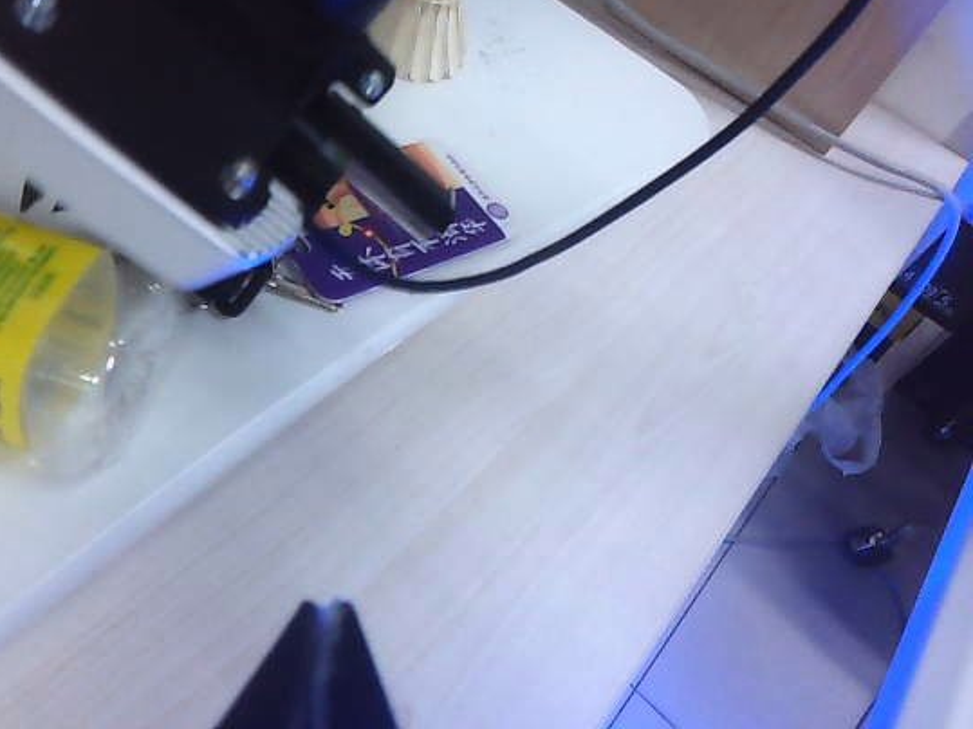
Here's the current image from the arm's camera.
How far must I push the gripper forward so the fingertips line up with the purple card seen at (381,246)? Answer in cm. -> 24.7 cm
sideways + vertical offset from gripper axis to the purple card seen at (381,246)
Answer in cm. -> left 0.5 cm; down 6.8 cm
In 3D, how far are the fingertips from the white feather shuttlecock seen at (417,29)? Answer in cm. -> 36.3 cm
